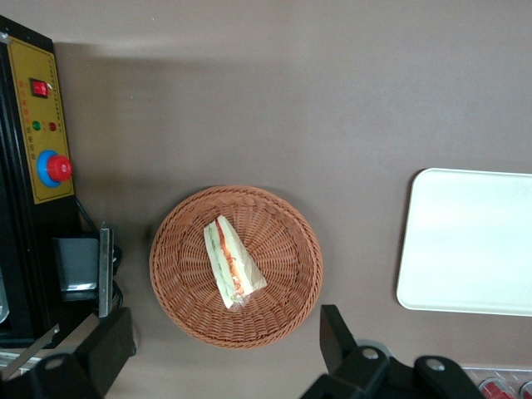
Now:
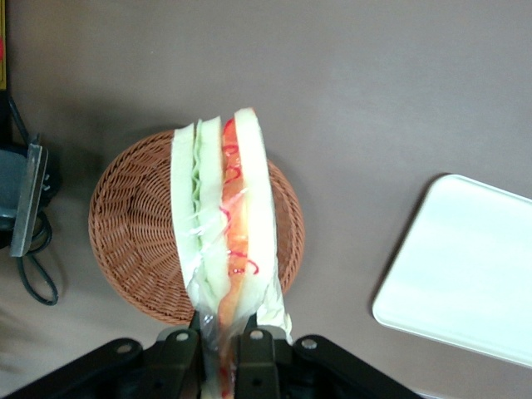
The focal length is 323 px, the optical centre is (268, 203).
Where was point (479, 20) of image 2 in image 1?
[407, 51]
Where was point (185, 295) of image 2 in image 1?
[237, 322]
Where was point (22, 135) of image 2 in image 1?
[89, 225]
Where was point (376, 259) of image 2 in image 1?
[387, 254]
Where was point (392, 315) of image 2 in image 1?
[417, 299]
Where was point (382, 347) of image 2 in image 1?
[417, 330]
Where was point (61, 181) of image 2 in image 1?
[121, 253]
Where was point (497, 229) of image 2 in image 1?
[481, 203]
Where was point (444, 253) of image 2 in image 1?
[443, 235]
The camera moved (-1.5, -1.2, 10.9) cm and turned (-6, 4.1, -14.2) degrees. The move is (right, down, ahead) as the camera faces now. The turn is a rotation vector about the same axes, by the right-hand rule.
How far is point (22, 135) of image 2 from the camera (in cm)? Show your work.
In image 1: (89, 225)
Lens distortion: small
With the camera's turn undone = (89, 225) rotated by (6, -4.1, 14.2) degrees = (61, 142)
Disparity in x = 61 - 22 = 39 px
Pixels from centre = 61 - 268 = -207 px
Depth = (focal length * move right - pixels from centre * move ahead) / disparity = (323 * (-1.5) - (-207) * 10.9) / 39 = (-484.5 - (-2256.3)) / 39 = 1771.8 / 39 = 45.4 cm
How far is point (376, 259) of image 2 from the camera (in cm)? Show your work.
In image 1: (387, 254)
Lens distortion: small
With the camera's turn undone = (387, 254) rotated by (6, -4.1, 14.2) degrees = (349, 243)
Disparity in x = 349 - 376 = -27 px
Pixels from centre = 349 - 268 = 81 px
Depth = (focal length * move right - pixels from centre * move ahead) / disparity = (323 * (-1.5) - 81 * 10.9) / (-27) = (-484.5 - 882.9) / (-27) = -1367.4 / (-27) = 50.6 cm
